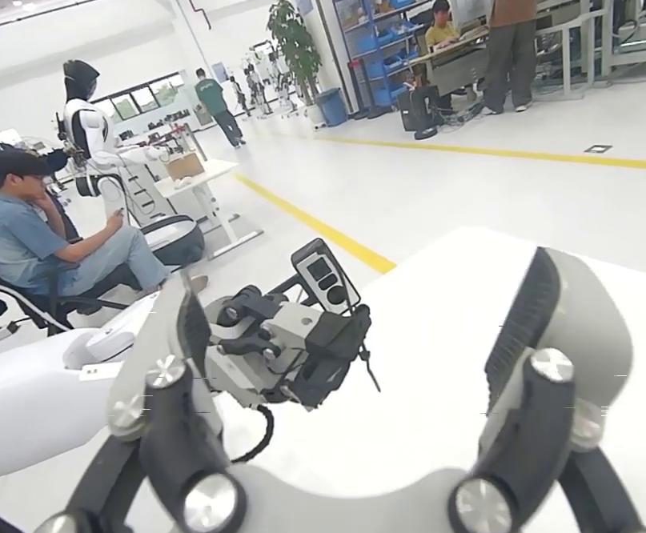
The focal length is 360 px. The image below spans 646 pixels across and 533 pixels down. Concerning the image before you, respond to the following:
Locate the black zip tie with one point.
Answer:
[365,358]

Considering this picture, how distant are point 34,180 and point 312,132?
13.321 feet

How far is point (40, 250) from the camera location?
6.491ft

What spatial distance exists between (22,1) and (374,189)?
5926mm

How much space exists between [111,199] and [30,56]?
4.346m

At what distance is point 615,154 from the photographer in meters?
2.023

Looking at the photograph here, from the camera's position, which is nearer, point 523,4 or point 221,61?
point 523,4

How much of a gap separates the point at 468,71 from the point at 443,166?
5.322ft

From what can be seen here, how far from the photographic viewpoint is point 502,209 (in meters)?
2.004

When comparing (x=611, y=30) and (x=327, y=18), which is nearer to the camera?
(x=611, y=30)

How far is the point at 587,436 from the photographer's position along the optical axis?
68 millimetres

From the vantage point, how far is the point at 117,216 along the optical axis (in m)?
2.326

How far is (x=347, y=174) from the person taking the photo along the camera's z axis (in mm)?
3472

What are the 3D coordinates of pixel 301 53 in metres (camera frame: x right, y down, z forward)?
(-0.294, -3.117, 5.106)

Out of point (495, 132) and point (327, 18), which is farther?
point (327, 18)

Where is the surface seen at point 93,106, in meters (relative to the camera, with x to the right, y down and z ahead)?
(-1.507, -1.065, 2.454)

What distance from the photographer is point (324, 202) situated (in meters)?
3.031

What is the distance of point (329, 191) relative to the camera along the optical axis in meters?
3.208
